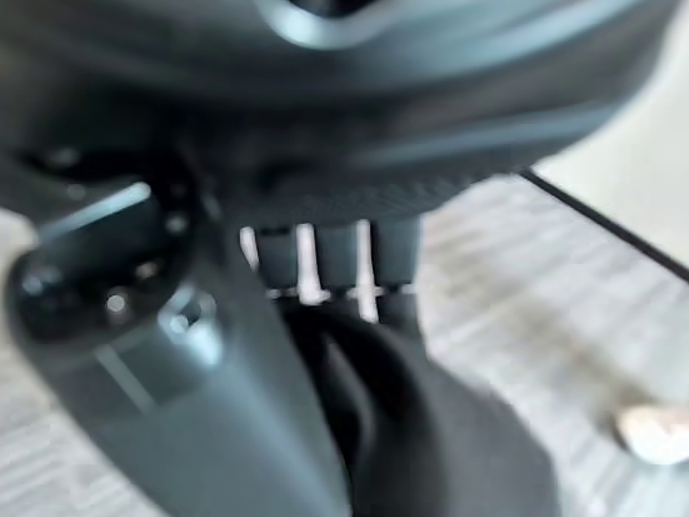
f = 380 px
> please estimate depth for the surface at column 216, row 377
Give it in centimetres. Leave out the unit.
6.4
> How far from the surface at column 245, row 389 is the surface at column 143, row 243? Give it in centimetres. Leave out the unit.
3.2
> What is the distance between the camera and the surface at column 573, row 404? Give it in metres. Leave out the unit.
0.764
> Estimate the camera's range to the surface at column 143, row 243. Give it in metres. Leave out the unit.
0.064
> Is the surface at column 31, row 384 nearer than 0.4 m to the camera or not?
nope
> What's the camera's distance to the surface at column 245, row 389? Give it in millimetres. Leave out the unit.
69
